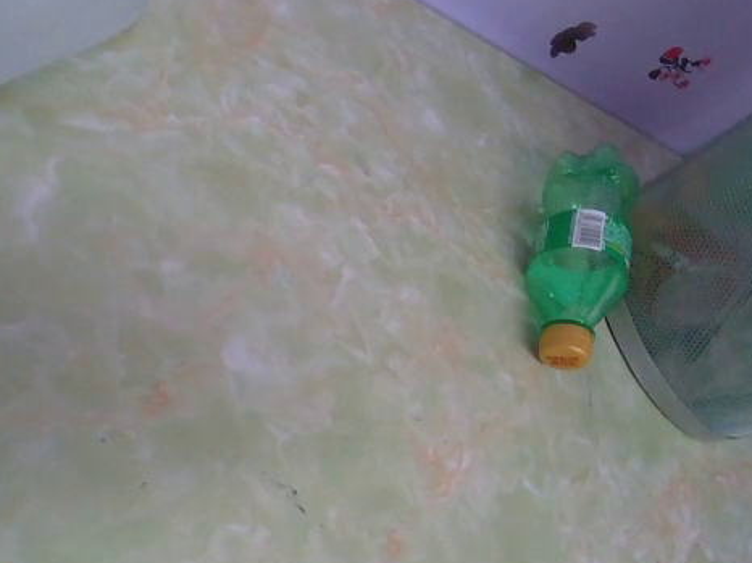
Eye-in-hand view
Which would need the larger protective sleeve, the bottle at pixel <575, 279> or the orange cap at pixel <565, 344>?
the bottle
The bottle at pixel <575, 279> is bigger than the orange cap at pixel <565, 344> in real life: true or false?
true
